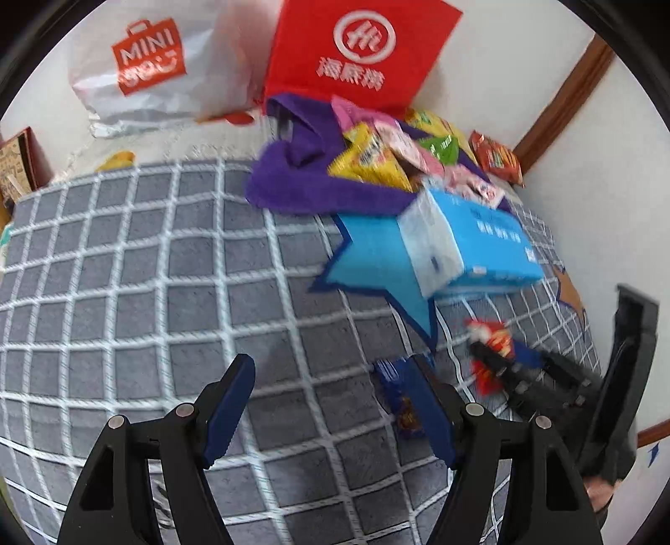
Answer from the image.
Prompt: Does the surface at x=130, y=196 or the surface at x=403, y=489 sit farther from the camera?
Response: the surface at x=130, y=196

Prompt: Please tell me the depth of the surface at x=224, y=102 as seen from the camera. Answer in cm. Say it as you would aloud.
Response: twenty-six centimetres

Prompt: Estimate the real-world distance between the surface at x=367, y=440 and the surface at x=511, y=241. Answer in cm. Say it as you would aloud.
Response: twenty-two centimetres

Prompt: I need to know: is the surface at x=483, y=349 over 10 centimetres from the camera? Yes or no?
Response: yes

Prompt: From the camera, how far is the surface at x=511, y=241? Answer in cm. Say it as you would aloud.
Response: twenty-one centimetres

